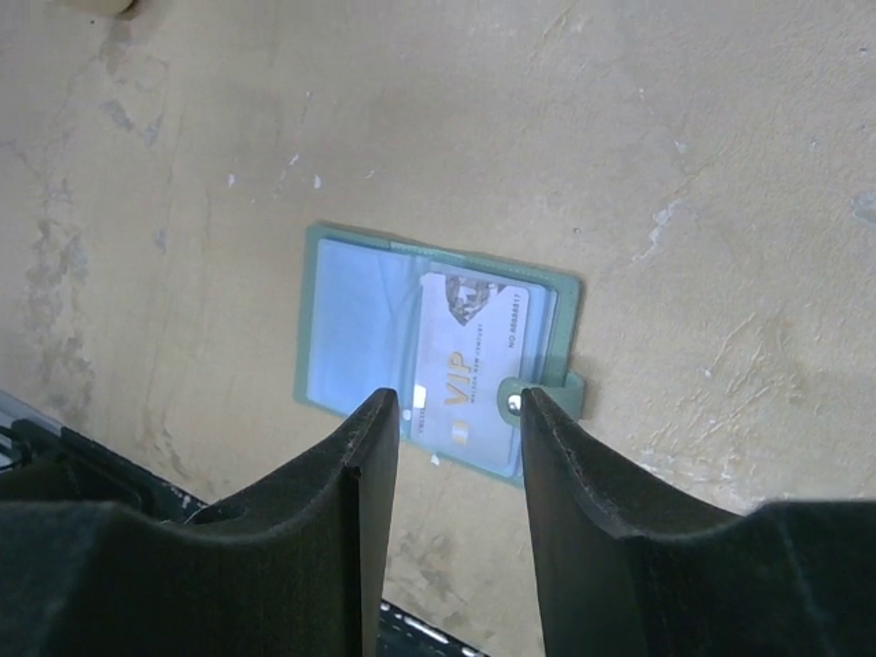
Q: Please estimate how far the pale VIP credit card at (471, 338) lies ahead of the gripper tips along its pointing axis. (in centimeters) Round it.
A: about 10 centimeters
